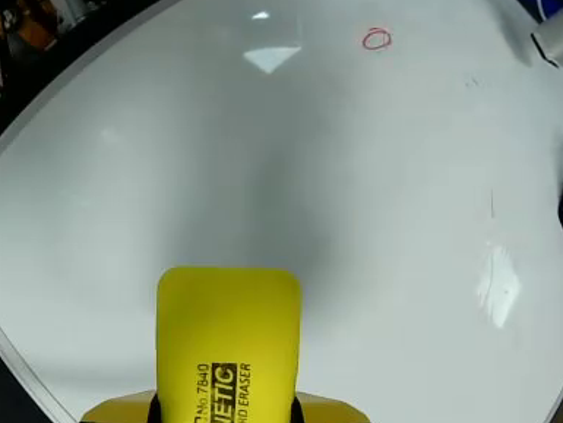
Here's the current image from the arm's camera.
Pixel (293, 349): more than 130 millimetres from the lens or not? No
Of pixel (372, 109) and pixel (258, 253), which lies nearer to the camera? For pixel (372, 109) versus pixel (258, 253), closer to the camera is pixel (258, 253).
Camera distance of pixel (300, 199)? From the look of it, pixel (300, 199) is 187 millimetres from the camera.
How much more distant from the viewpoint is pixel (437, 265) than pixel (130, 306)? Taking pixel (130, 306) as the reference, pixel (437, 265) is farther away by 38 millimetres.
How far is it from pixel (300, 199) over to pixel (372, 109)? The straight-line distance between pixel (300, 199) and pixel (372, 109) is 92 millimetres.
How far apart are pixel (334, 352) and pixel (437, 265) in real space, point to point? A straight line from pixel (334, 352) to pixel (437, 265) would be 95 millimetres long.
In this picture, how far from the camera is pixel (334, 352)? Relative to the camera, pixel (334, 352) sits at a depth of 171 millimetres.
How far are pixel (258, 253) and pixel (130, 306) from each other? A string stretched from pixel (258, 253) to pixel (130, 306) would measure 81 millimetres.
